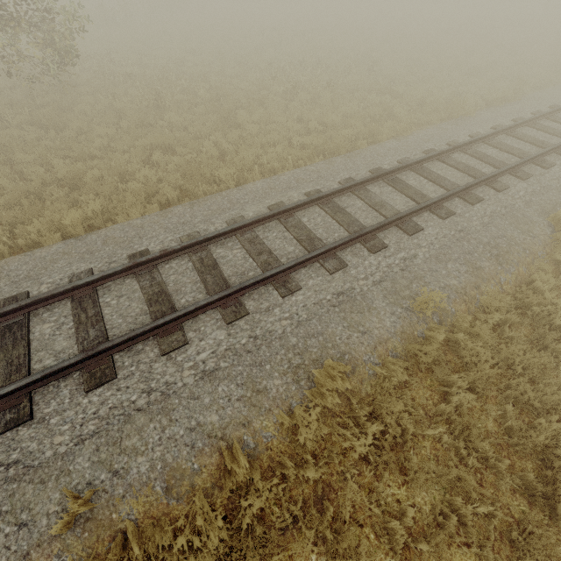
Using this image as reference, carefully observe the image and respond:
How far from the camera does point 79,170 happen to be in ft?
26.2

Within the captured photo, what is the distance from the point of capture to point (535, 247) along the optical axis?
20.5 ft

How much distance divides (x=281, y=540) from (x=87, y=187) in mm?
9056

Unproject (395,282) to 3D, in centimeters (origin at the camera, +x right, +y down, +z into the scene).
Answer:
(225, 4, 547)

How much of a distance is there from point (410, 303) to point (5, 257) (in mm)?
8640

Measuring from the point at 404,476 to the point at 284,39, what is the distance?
2440 cm

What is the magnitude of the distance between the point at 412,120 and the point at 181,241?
31.9 feet

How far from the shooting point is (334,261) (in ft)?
18.2

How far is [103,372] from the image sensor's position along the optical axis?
4117 millimetres

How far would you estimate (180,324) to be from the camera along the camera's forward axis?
182 inches

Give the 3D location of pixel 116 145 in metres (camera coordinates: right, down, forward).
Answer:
(-5.58, -4.57, 9.52)

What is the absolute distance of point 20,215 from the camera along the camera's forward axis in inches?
277

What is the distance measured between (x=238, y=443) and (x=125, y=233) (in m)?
5.10

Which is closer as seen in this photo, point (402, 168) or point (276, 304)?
point (276, 304)

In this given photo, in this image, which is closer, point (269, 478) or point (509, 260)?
point (269, 478)

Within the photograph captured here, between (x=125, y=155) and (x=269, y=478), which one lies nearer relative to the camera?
(x=269, y=478)

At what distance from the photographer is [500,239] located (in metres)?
6.26

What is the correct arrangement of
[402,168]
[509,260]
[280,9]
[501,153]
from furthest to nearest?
[280,9] > [501,153] > [402,168] > [509,260]

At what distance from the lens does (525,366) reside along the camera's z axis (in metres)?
4.71

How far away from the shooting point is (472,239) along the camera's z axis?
6.26 metres

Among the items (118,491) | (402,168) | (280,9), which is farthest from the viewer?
(280,9)

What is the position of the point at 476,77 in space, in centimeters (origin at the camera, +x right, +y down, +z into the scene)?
(995, -1030, 1424)
